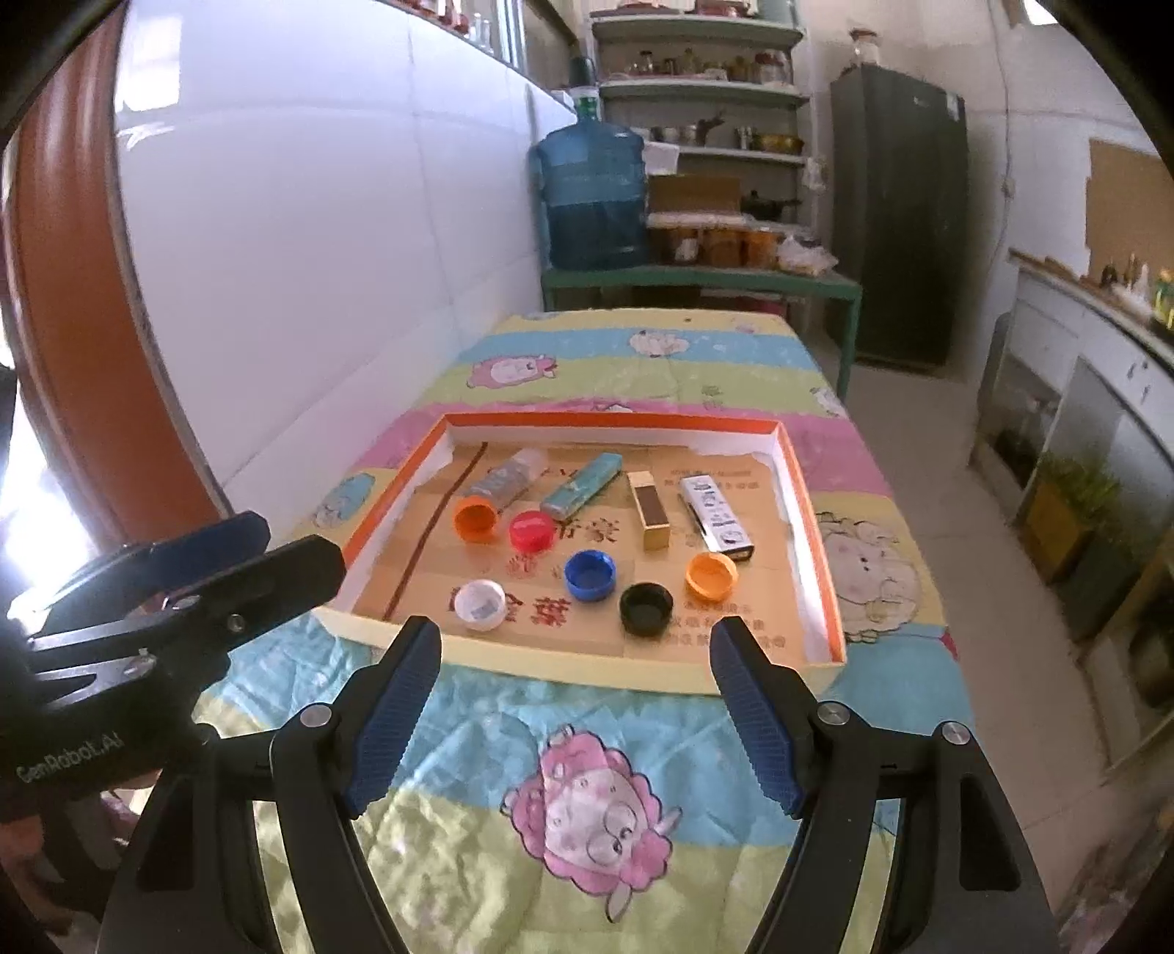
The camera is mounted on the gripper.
Give the depth of the tray relative to the camera. Measure in centimeters. Round it.
38
Give your best guess for how wide the black cap is. Measure in centimeters. Round it.
3
Can you tell me whether the dark fridge or the cartoon-print quilt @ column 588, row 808 is closer to the camera?
cartoon-print quilt
depth of the black cap
Measure in centimeters. Round it.
25
